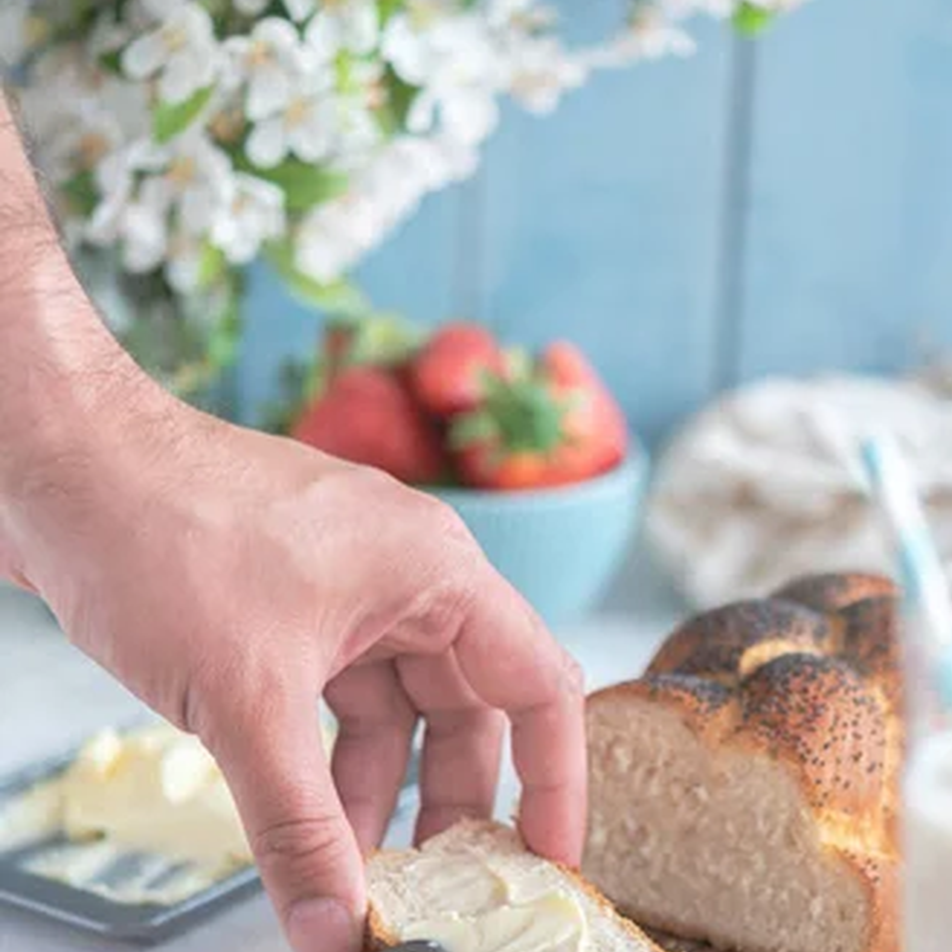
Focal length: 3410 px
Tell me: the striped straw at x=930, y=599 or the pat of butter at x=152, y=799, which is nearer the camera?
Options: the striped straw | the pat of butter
the striped straw
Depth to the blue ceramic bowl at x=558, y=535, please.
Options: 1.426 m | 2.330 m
1.426 m
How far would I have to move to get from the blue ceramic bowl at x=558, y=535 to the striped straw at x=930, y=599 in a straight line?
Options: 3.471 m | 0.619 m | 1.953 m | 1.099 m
0.619 m
